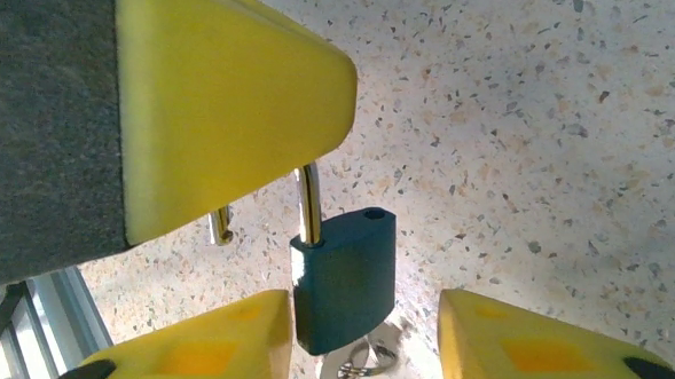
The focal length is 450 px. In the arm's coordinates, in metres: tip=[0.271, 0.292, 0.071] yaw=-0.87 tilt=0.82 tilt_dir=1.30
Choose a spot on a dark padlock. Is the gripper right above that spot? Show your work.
Dark padlock: at (346, 281)
Going straight down, the gripper lands at: (364, 313)
Offset right in the picture ≈ 0.002 m
Offset up in the picture ≈ 0.007 m
Picture right, in the arm's axes = (cos(yaw), sin(yaw)) = (cos(-0.87), sin(-0.87)) = (0.645, -0.764)
Picture up, in the arm's axes = (-sin(yaw), cos(yaw)) = (0.764, 0.645)
Move = offset right · picture right + offset up · picture up = 0.002 · (0.645, -0.764) + 0.007 · (0.764, 0.645) = (0.007, 0.003) m
New position = tip + move = (0.271, 0.292) + (0.007, 0.003) = (0.278, 0.295) m
Distance to move = √(0.007² + 0.003²) = 0.008 m
Lined up (within 0.02 m)? 0.008 < 0.02, so yes
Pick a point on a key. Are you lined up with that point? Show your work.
Key: at (359, 363)
Going straight down, the gripper lands at: (364, 313)
Offset right in the picture ≈ -0.032 m
Offset up in the picture ≈ -0.025 m
Picture right, in the arm's axes = (cos(yaw), sin(yaw)) = (cos(-0.87), sin(-0.87)) = (0.645, -0.764)
Picture up, in the arm's axes = (-sin(yaw), cos(yaw)) = (0.764, 0.645)
Move = offset right · picture right + offset up · picture up = -0.032 · (0.645, -0.764) + (-0.025) · (0.764, 0.645) = (-0.040, 0.008) m
New position = tip + move = (0.271, 0.292) + (-0.040, 0.008) = (0.231, 0.300) m
Distance to move = √((-0.040)² + 0.008²) = 0.041 m
Lined up (within 0.02 m)? 0.041 ≥ 0.02, so no
